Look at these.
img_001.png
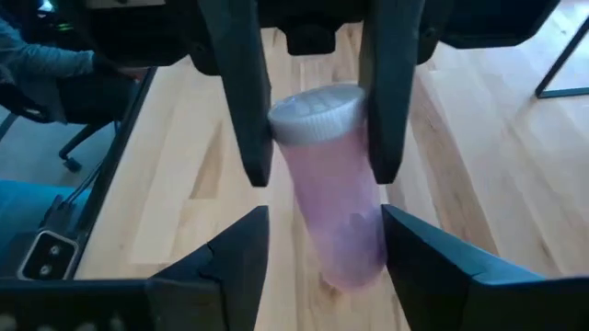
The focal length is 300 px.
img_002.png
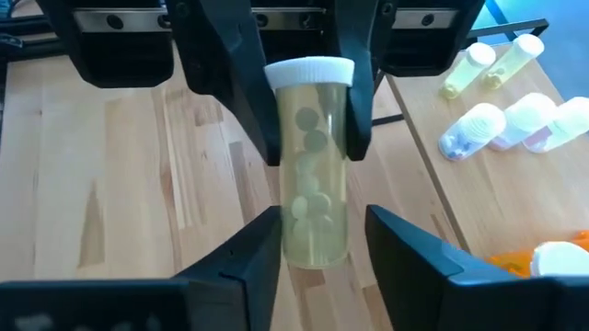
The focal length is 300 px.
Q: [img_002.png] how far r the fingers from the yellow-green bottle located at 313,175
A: 2.4 centimeters
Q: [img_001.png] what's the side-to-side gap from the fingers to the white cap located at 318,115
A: Left 0.6 centimeters
